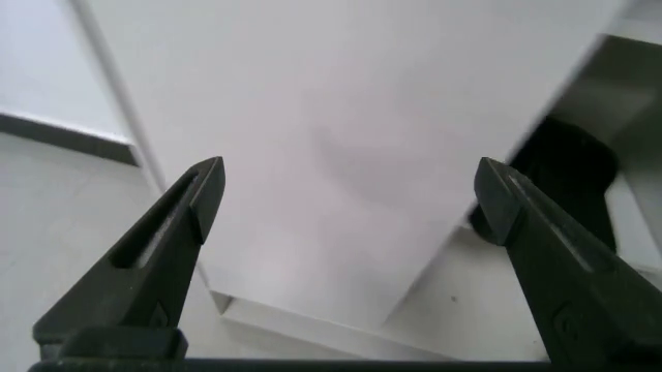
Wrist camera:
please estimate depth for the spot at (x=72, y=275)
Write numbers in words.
fifty-nine centimetres
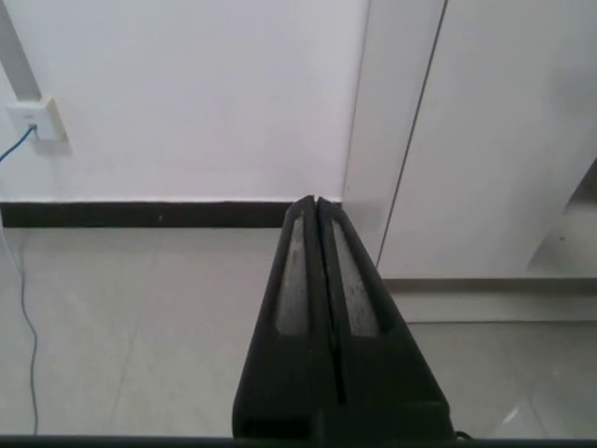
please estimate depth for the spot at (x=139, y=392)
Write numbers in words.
fifty-five centimetres
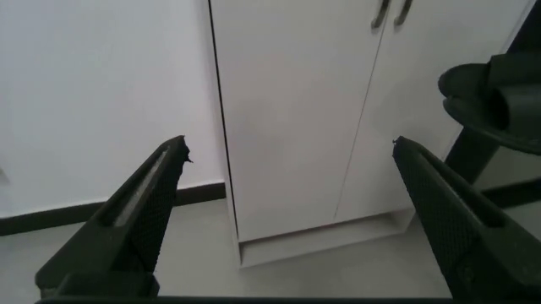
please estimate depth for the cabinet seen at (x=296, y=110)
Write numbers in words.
thirty-eight centimetres
